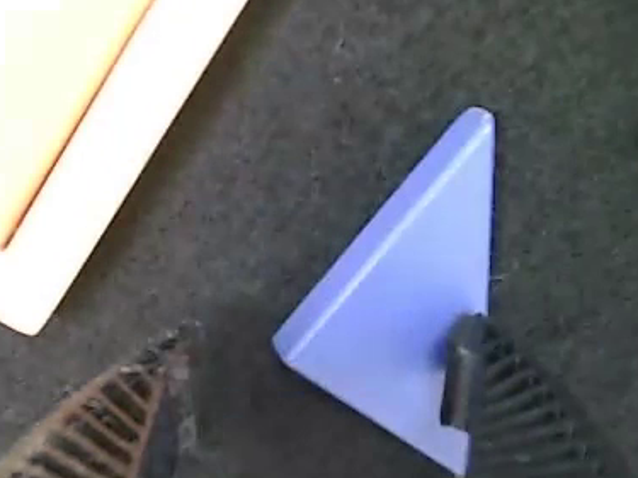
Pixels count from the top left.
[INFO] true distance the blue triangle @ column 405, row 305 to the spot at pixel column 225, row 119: 4 cm
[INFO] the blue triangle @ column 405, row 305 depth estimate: 12 cm
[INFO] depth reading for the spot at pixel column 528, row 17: 11 cm
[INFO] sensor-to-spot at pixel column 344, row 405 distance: 13 cm
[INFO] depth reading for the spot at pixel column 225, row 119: 11 cm
